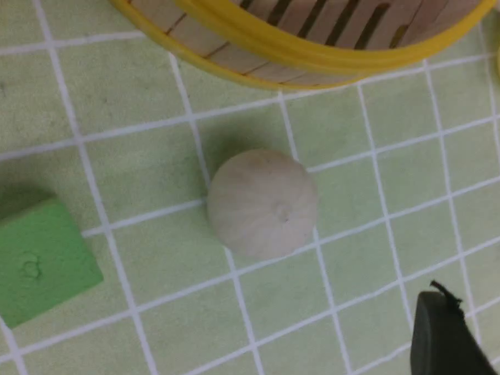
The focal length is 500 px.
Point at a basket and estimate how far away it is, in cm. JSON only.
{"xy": [295, 44], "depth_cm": 17.8}
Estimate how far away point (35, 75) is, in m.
0.198
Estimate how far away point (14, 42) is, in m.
0.195
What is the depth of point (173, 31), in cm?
20.2
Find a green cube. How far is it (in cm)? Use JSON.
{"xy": [30, 260], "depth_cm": 17.1}
